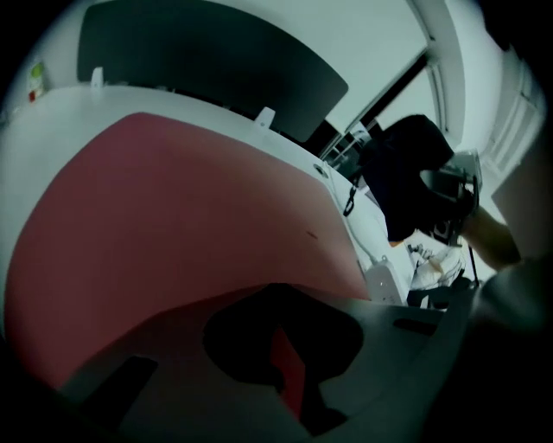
Prompt: Compare point 276,221 with point 182,240: which one is closer to the camera?
Response: point 182,240

Prompt: Is point 197,149 at a shallower depth than point 187,208? Yes or no?
Response: no

Prompt: I want to know how far point 170,281 is from the camera. (in centimeters)
Response: 8.1 centimetres

Prompt: I need the depth offset of point 219,145 relative to point 170,152, please. (in centimeters)
Response: 5.7 centimetres

Prompt: How far is point 182,240 located from point 219,145, in centimeters?
Response: 15.9 centimetres

